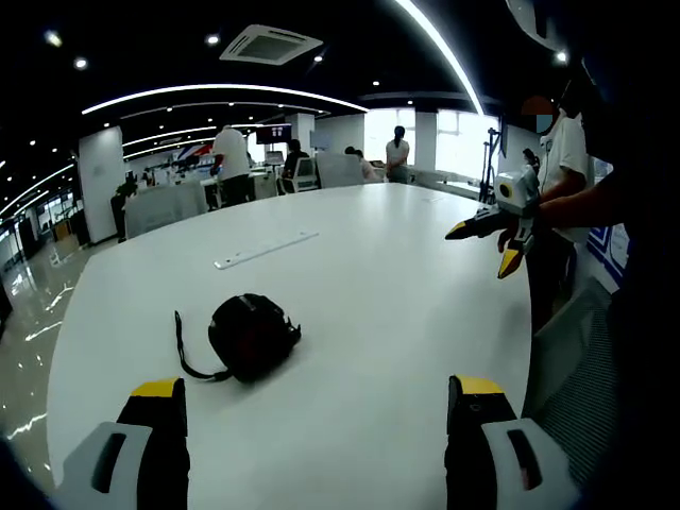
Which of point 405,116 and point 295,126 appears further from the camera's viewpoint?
point 295,126

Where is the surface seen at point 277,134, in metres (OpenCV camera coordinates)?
(-0.921, -2.517, 3.629)

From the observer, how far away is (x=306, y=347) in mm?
274

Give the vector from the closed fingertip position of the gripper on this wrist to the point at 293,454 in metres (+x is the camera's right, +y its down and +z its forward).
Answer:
(-0.034, 0.110, 0.037)

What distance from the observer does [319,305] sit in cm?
35.2

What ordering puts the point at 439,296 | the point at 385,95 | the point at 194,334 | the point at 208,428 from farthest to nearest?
the point at 385,95 > the point at 439,296 > the point at 194,334 > the point at 208,428

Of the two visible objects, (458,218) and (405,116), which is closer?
(458,218)

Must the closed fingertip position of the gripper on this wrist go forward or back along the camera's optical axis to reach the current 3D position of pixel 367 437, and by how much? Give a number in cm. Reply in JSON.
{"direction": "forward", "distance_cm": 5.3}

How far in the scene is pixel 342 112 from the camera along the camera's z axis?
5992 mm

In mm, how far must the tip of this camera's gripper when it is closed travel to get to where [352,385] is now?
132

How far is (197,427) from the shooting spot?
0.527ft

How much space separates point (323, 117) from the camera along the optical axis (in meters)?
6.532

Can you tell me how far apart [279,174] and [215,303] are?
12.694ft

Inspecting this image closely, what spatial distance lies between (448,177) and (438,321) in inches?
223.93

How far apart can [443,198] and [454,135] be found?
4856 millimetres

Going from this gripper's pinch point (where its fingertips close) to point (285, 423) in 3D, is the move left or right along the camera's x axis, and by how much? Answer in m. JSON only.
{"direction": "left", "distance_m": 0.045}

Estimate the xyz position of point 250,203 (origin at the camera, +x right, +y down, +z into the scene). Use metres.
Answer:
(-0.372, -0.316, 1.019)

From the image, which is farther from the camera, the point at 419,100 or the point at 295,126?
the point at 295,126

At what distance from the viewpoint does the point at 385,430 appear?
0.173 metres

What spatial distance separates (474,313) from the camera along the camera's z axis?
319 mm

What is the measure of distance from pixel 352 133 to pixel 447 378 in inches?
294.82

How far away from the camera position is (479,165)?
4.141 m

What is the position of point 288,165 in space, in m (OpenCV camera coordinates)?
(-0.615, -1.650, 3.304)

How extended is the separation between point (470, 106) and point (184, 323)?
254.82 inches

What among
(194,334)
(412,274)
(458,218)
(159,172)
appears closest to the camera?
(194,334)

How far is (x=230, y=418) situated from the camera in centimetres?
17.9

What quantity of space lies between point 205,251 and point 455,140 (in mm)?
6110
